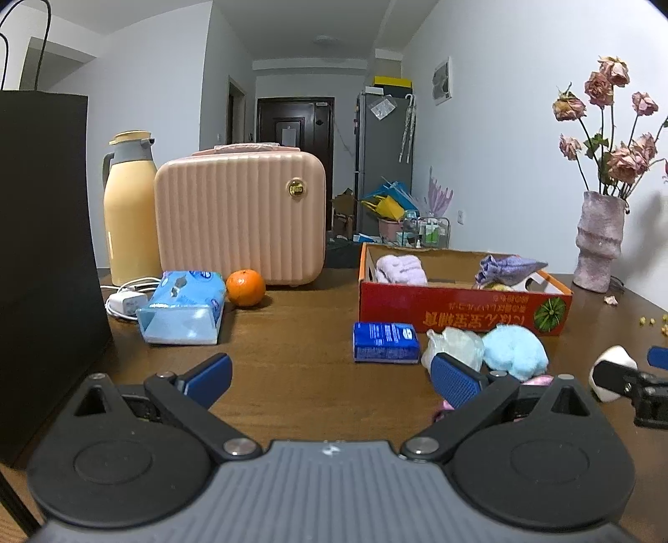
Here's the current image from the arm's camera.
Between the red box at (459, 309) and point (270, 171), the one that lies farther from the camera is point (270, 171).
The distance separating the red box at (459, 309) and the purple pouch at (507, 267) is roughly 10.5 cm.
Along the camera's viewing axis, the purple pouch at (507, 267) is 40.2 cm out.
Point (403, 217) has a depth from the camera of 239.4 cm.
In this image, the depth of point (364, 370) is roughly 32.6 cm.
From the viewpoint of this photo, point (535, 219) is 109.9 cm away.
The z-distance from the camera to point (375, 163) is 286.1 cm.
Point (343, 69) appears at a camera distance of 384.0 cm.
